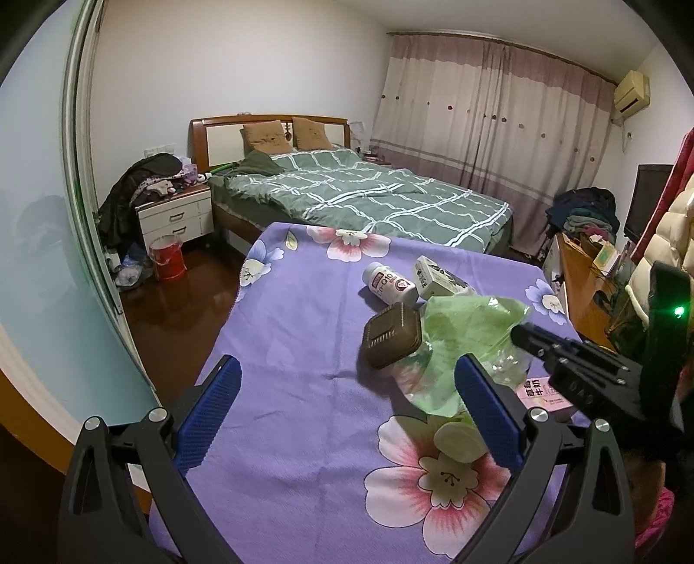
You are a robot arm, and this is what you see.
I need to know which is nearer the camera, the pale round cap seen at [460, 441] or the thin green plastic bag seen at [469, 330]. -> the pale round cap
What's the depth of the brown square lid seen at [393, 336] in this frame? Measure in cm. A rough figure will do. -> approx. 26 cm
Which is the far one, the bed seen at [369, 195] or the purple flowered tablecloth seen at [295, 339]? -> the bed
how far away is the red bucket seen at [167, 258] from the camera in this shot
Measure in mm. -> approx. 1455 mm
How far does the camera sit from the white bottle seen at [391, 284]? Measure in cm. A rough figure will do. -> approx. 37 cm
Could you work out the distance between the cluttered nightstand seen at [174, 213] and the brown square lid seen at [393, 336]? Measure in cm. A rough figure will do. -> approx. 186 cm
